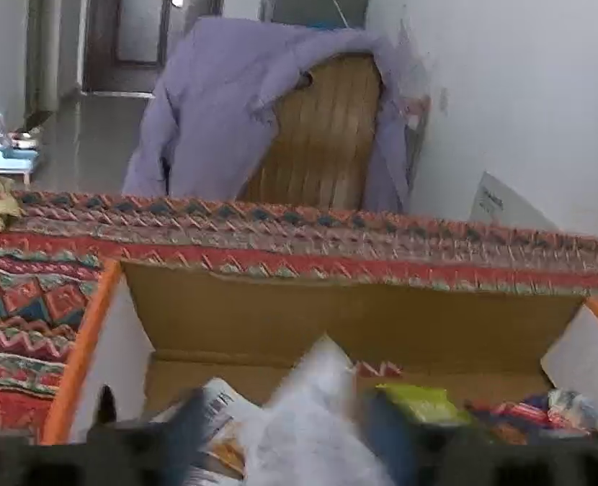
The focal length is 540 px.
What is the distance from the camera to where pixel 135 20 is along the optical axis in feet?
13.545

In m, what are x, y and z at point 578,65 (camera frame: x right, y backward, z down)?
(0.669, -1.120, -0.431)

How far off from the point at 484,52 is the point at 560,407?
1.570m

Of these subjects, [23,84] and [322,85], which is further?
[23,84]

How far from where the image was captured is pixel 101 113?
3704 millimetres

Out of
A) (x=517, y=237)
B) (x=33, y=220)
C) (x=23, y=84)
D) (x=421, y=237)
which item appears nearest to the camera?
(x=33, y=220)

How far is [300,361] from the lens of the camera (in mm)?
342

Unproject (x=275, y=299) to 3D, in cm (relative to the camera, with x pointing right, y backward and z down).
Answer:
(-1.4, -32.2, 3.4)

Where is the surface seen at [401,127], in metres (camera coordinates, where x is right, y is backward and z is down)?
(0.223, -1.142, -0.253)

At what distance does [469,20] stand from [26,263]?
168.9 cm

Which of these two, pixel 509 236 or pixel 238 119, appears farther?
pixel 238 119

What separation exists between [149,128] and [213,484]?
100.9cm

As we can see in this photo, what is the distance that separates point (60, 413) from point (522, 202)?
4.456 ft

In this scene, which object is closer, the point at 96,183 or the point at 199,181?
the point at 199,181

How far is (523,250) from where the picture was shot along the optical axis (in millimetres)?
596

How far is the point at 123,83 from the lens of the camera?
14.120 feet

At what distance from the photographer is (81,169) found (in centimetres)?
267.3

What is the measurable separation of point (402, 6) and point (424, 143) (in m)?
0.768

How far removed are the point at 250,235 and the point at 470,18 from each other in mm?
1506

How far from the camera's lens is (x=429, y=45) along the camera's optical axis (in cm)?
199.2

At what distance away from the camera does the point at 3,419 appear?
258mm

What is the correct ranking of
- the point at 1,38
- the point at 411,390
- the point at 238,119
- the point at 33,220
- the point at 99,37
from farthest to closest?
the point at 99,37
the point at 1,38
the point at 238,119
the point at 33,220
the point at 411,390

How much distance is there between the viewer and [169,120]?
1084 mm
